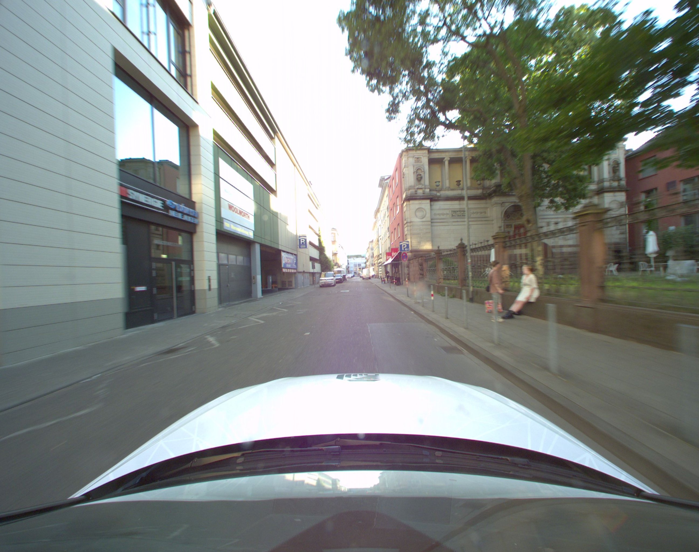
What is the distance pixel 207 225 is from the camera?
12081 millimetres

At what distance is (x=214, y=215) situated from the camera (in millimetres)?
12753

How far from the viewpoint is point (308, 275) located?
3718 centimetres

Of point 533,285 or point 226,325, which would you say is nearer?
point 533,285

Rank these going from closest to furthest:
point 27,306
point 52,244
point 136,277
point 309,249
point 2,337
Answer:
point 2,337
point 27,306
point 52,244
point 136,277
point 309,249

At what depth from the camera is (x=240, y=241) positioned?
1723 cm

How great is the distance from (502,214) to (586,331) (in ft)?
71.6

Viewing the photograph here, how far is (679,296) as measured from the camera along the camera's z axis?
16.1 ft

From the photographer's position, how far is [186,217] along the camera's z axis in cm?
1085

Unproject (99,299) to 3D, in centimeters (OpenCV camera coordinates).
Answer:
(-673, 64, 690)

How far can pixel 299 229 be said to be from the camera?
106 feet

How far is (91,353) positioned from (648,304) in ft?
36.9

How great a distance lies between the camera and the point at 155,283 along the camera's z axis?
9.48 meters

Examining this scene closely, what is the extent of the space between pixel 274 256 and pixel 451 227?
19030mm

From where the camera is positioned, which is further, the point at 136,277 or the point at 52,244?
the point at 136,277

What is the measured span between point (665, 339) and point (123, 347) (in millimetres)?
10640

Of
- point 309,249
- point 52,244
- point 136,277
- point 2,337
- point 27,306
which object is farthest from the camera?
point 309,249

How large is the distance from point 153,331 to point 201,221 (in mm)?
5602

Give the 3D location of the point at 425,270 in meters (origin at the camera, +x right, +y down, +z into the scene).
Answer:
(5.21, -0.28, 19.02)

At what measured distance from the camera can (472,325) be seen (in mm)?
6609

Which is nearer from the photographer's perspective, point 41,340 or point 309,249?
point 41,340

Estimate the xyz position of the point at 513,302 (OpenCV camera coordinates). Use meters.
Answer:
(4.51, 0.78, 7.41)

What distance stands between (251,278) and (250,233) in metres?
3.20
